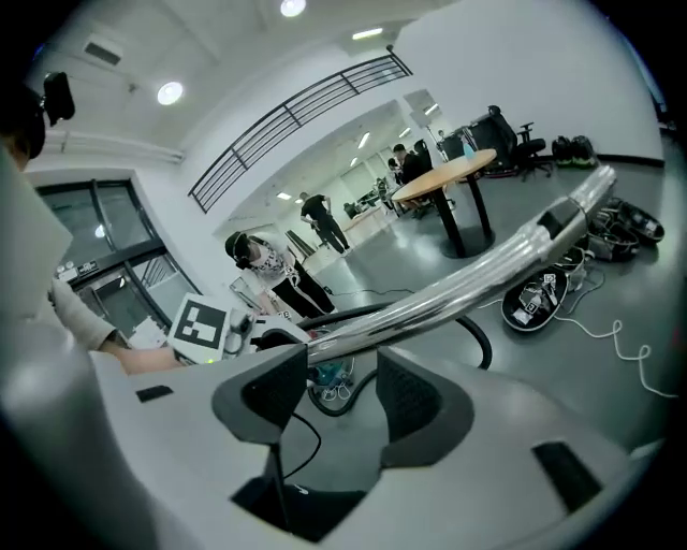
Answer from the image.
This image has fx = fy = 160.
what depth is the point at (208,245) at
3.23 m
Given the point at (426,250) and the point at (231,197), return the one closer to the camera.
the point at (426,250)
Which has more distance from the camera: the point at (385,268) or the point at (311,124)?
the point at (311,124)
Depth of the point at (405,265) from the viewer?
1.85 m
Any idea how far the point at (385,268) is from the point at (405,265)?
0.31 m
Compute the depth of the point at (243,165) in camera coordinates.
3.14 m
